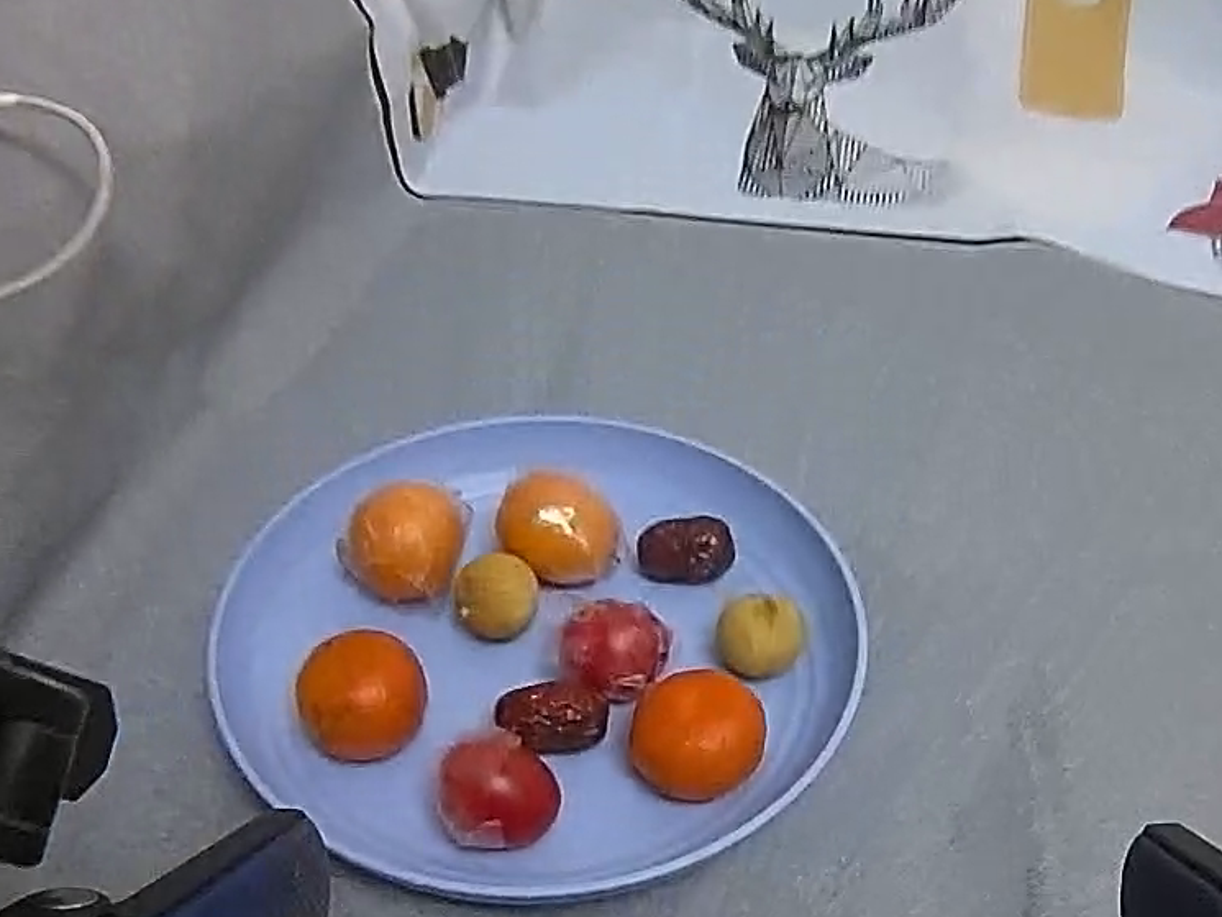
Give me the width of the plastic-wrapped red fruit @ (496,789), please. (in cm) No need to be exact.
Answer:
3 cm.
From the blue plate @ (287,597), how far is the plastic-wrapped red fruit @ (496,789) in cm? No need to be exact.
Answer:
12 cm.
Compute the depth of the blue plate in camera coordinates. (in cm) No need to be exact.
Answer:
38 cm.
How far away does the plastic-wrapped red fruit @ (496,789) sit from the point where this was shot in cm? No need to be exact.
Answer:
31 cm.
